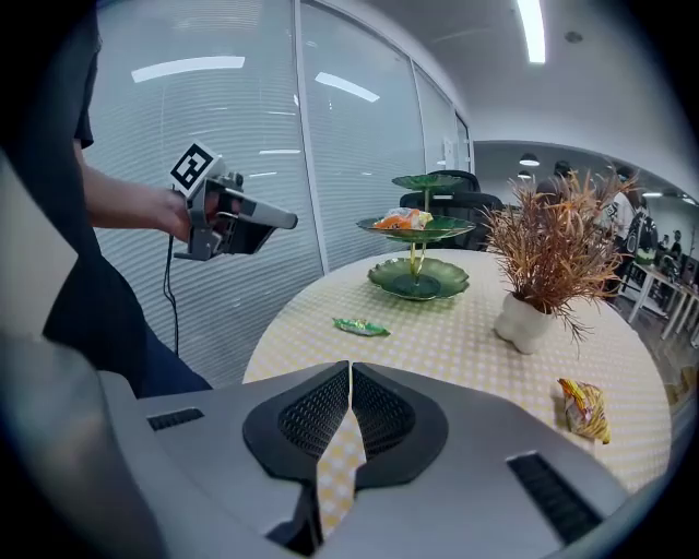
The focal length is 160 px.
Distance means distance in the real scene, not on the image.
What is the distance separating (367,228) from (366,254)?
751mm

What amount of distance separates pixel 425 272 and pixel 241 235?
0.451m

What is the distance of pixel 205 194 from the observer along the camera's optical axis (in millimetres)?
150

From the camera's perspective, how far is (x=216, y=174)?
0.530 feet

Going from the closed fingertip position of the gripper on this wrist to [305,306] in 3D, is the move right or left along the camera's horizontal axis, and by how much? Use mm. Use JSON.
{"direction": "left", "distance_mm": 108}

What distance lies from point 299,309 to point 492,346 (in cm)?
40.7

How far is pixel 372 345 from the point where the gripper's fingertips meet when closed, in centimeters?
17.7

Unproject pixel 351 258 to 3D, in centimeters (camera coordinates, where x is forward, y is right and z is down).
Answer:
(91.2, 0.2, -12.7)

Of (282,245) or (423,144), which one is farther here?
(423,144)

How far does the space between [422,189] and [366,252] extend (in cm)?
63.6

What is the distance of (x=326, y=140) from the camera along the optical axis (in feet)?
2.030

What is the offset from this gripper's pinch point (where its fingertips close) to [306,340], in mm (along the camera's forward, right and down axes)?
(190, -77, 59)

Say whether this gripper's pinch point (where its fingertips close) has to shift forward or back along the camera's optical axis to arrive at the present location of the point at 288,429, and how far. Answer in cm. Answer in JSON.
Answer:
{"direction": "back", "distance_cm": 5.6}

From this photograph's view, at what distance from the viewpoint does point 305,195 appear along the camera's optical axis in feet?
2.149

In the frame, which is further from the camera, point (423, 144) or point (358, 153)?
point (423, 144)

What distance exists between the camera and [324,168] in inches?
26.19

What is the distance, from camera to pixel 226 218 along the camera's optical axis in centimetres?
19.5

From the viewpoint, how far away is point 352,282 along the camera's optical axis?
503mm

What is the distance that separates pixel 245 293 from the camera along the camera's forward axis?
597 mm

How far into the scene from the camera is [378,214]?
3.161 feet

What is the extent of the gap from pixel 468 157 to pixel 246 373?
378.3 centimetres

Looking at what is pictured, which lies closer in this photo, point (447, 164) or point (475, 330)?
point (475, 330)

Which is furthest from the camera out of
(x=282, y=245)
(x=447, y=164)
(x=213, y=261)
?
(x=447, y=164)

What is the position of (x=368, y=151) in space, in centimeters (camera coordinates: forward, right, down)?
(78.3, 10.0, -72.9)

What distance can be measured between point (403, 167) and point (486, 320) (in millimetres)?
1147

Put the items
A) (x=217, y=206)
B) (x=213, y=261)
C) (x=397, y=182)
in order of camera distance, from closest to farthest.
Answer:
(x=217, y=206) < (x=397, y=182) < (x=213, y=261)

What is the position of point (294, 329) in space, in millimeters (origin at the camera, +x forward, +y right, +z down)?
(328, -118, 101)
